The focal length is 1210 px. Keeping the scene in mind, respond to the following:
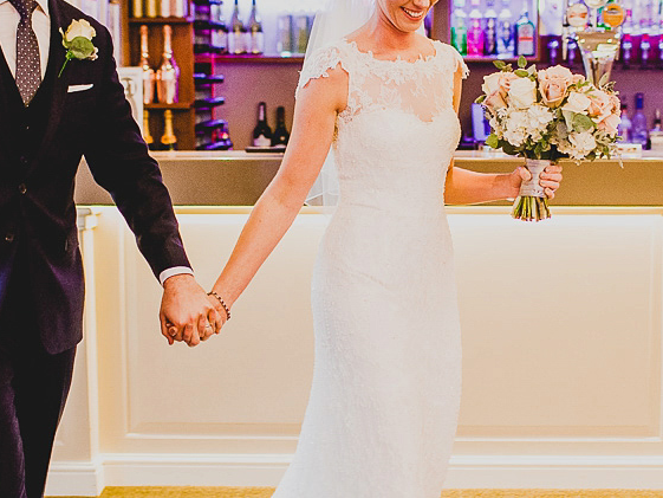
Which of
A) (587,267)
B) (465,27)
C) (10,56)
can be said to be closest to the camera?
(10,56)

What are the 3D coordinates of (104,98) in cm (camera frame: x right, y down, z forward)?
(-48, -31, 258)

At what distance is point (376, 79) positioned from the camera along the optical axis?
2.77 meters

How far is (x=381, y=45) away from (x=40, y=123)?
0.81 metres

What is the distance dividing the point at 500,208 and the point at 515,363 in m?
0.58

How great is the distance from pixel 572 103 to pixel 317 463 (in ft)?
3.68

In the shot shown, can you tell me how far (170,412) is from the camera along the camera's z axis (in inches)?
180

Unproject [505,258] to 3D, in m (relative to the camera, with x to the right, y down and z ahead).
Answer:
(0.63, 0.03, 4.39)

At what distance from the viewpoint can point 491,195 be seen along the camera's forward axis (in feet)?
10.3

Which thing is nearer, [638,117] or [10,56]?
[10,56]

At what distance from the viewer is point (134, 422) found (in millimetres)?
4571

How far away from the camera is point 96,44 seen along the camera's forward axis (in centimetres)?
257

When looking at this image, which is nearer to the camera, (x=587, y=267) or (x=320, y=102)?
(x=320, y=102)

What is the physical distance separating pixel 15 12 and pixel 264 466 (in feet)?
8.12

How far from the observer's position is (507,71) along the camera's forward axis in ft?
10.7

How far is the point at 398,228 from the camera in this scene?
2.78 meters

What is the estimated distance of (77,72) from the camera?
250 centimetres

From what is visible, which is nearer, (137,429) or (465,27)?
(137,429)

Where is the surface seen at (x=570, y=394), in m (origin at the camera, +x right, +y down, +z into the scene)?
(0.89, 0.54, 4.43)

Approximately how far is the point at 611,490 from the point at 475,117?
376cm

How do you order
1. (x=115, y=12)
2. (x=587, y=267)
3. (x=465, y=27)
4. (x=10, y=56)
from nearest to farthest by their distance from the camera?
(x=10, y=56)
(x=587, y=267)
(x=115, y=12)
(x=465, y=27)

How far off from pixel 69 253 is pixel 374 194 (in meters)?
0.70

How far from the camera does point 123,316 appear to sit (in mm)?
4532
